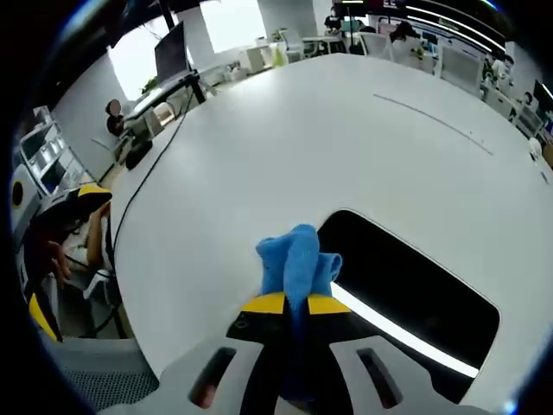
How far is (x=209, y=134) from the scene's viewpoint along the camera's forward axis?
0.31 m

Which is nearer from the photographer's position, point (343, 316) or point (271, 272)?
point (343, 316)

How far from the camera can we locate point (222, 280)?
5.83 inches

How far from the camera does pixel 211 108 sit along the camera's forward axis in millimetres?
407

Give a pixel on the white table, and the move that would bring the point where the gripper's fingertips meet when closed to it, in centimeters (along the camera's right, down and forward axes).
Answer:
[285,147], offset (-1.4, -14.1, 10.7)

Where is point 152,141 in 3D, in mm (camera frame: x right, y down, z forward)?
(-398, -207, 400)

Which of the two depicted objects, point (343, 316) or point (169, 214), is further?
point (169, 214)

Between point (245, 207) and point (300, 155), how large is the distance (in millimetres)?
94

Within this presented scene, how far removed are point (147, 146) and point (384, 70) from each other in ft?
2.67

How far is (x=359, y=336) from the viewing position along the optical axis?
0.188 feet

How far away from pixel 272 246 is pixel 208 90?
203.3cm

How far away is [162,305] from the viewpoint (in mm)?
140

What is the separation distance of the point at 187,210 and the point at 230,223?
2.79 inches

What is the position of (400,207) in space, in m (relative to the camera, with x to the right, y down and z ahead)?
(0.111, -0.004, 0.155)

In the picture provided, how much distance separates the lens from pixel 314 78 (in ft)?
1.35

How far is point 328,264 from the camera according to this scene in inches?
4.69

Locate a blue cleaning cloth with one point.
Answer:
(297, 264)

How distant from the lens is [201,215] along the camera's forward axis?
0.20m

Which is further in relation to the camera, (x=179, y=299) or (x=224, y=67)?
(x=224, y=67)

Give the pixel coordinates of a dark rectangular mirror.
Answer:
(406, 290)
